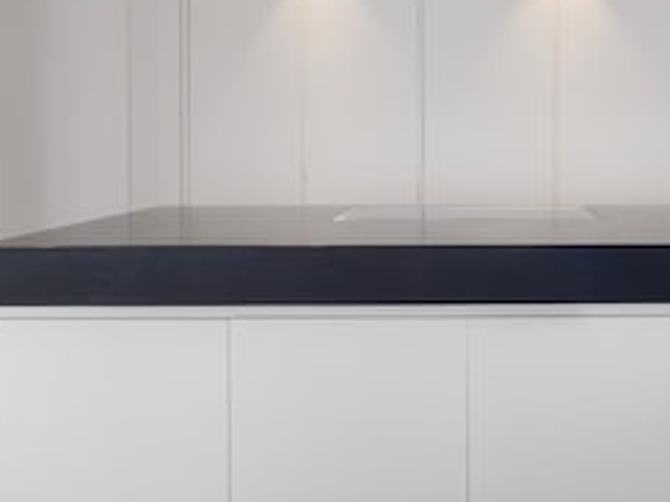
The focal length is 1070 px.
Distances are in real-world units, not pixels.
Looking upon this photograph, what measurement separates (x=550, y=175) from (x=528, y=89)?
51 cm

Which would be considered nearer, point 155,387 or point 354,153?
point 155,387

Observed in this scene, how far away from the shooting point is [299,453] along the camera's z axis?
2.57 metres

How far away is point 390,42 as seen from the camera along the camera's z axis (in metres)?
6.03

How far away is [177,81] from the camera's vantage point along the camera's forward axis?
20.3 ft

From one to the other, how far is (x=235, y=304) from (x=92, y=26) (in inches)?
161

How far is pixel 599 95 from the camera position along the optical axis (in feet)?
19.5

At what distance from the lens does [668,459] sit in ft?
8.10

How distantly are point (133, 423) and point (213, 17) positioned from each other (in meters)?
3.94

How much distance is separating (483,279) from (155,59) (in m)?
4.15

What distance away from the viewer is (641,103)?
5.90 m

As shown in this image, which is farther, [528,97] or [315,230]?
[528,97]

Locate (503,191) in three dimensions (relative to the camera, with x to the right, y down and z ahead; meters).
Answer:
(0.96, -0.34, 6.04)

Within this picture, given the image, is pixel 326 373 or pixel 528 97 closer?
pixel 326 373

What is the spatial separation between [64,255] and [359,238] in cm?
67

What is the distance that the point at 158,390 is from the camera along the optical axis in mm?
2602

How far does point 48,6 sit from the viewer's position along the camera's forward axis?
6246mm

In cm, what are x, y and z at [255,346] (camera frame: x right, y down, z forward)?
(-18, 22, 256)

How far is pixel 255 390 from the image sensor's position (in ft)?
8.43

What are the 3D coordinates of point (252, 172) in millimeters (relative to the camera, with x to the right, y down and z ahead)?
(-455, -453, 6184)

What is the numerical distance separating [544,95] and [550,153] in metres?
0.33
